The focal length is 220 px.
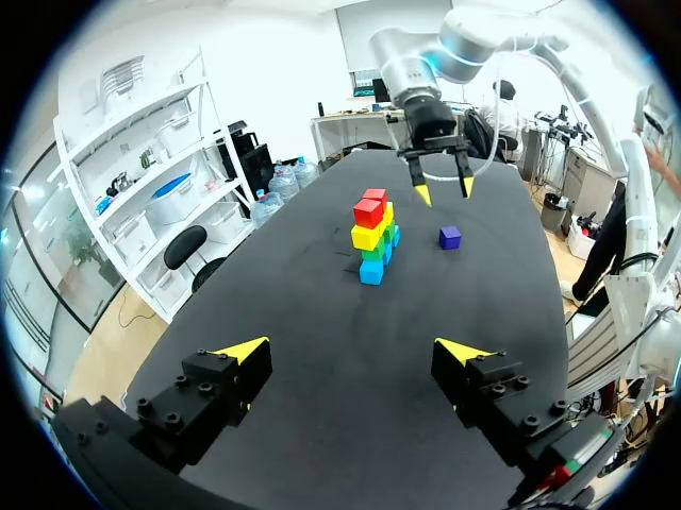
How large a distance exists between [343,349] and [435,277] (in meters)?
0.18

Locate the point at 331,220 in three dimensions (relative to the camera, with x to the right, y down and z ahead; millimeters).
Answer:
(-45, -92, 514)

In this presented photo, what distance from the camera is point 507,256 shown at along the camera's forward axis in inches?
13.69

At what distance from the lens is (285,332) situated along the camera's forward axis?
0.32m

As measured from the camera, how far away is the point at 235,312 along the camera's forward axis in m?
0.35

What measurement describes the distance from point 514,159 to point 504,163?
0.50 metres

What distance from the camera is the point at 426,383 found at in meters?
0.23

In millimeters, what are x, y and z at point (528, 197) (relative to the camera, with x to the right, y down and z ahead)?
(517, -183, 482)

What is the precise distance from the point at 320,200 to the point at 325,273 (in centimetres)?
28.3

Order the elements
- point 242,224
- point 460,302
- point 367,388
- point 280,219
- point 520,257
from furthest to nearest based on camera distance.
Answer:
1. point 242,224
2. point 280,219
3. point 520,257
4. point 460,302
5. point 367,388

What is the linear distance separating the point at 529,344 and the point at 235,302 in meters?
0.49

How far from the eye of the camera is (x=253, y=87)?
5.670 ft

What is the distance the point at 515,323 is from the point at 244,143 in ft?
7.25

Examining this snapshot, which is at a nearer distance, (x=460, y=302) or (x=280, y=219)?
(x=460, y=302)

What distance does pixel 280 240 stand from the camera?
1.604 ft

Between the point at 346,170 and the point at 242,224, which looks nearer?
the point at 346,170

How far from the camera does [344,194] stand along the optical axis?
1.976ft

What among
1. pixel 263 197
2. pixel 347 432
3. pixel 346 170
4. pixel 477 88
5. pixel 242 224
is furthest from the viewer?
pixel 477 88

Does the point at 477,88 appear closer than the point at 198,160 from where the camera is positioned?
No

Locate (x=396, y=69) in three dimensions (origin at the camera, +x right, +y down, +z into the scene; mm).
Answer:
(80, -333, 280)

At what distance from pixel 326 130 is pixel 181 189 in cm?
242.2

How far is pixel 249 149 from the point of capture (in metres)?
1.74

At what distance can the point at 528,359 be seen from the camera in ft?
0.69
